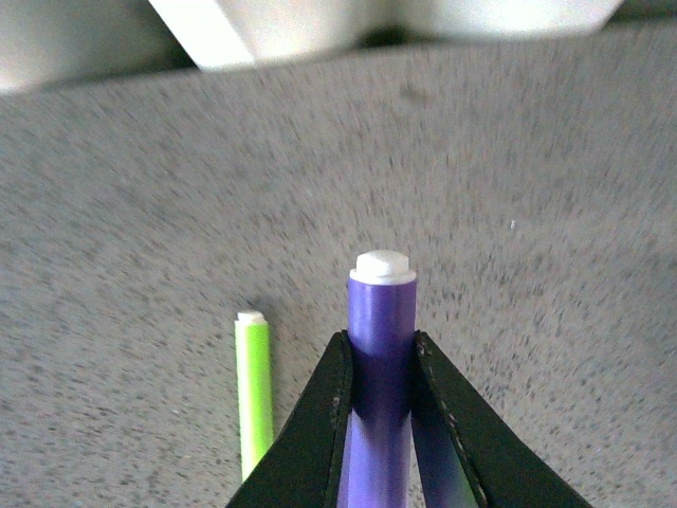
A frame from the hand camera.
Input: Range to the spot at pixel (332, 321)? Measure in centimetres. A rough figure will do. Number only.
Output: 27
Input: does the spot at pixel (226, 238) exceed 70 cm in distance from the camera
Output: no
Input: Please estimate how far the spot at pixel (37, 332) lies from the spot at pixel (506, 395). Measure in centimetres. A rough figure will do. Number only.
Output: 30
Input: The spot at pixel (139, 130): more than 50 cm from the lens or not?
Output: no
